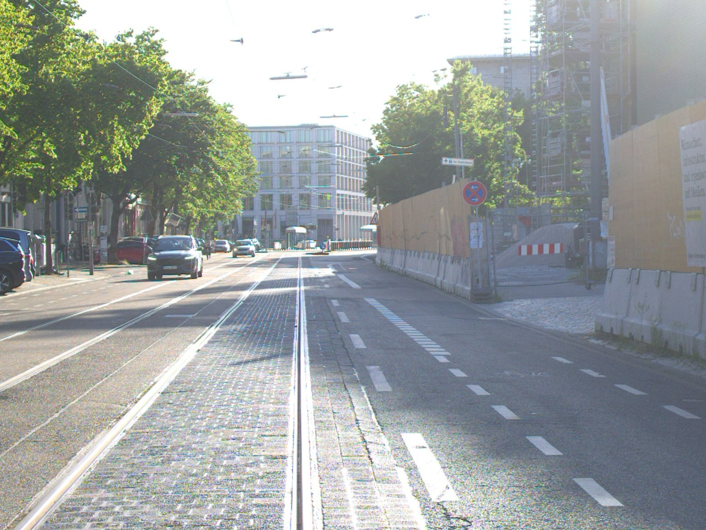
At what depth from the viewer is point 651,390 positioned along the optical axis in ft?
48.0

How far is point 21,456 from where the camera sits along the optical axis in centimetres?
1064

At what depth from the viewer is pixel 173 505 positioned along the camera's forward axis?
8681mm

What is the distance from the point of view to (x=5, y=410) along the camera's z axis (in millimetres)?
13262

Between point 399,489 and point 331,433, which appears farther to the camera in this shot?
point 331,433

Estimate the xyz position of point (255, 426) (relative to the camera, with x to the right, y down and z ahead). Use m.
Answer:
(-0.76, 1.24, 12.02)

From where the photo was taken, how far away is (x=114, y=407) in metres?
13.4

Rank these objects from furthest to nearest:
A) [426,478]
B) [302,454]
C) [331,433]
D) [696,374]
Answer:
[696,374] → [331,433] → [302,454] → [426,478]

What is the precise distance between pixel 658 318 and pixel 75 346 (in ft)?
25.9

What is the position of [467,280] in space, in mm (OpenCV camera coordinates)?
(3103, 427, 42043)

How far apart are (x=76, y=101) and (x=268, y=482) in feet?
135

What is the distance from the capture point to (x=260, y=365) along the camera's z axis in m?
17.5

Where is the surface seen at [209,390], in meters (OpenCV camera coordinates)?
(-1.38, 1.19, 14.87)

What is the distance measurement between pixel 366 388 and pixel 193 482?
17.9 ft

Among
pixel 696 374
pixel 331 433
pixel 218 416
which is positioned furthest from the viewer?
pixel 696 374

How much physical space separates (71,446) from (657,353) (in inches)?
402

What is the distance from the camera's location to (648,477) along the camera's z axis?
9.52 meters

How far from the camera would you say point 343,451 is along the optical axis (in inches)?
419

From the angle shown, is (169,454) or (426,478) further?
(169,454)

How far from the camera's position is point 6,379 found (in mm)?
16220

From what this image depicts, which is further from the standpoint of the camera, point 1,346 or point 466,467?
point 1,346

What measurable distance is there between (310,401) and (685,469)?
4895 millimetres

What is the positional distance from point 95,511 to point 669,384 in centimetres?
803
